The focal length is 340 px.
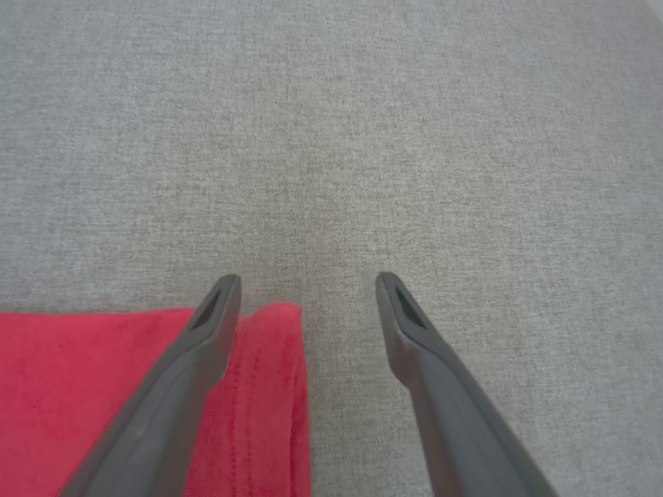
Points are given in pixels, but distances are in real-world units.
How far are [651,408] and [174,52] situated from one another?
0.251 metres

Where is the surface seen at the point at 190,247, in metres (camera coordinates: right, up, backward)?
(-0.051, 0.000, -0.120)

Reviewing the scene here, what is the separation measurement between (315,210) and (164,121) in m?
0.070

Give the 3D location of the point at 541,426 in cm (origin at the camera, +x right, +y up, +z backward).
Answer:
(7.9, -6.7, -12.2)

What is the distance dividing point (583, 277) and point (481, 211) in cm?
5.2

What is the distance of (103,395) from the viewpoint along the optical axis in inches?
3.91

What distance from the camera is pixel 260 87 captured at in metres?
0.147

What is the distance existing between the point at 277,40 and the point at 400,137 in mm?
72

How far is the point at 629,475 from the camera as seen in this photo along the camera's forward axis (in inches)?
4.87

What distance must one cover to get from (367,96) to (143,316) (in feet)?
0.419

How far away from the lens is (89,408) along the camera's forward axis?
0.321 ft

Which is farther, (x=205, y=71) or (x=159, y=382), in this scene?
(x=205, y=71)

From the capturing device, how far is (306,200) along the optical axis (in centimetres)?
13.3

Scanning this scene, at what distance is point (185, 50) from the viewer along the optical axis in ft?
0.487

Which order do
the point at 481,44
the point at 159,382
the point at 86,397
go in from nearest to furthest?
the point at 159,382, the point at 86,397, the point at 481,44

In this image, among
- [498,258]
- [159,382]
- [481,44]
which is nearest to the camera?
[159,382]

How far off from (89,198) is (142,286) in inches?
1.55

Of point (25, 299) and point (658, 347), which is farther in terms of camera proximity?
point (658, 347)

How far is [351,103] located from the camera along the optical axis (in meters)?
0.151

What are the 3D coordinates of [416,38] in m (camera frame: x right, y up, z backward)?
(0.042, 0.103, -0.172)

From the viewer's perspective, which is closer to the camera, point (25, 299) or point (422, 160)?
point (25, 299)

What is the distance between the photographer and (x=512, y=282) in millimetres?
137

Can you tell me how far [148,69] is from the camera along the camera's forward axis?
0.142 m
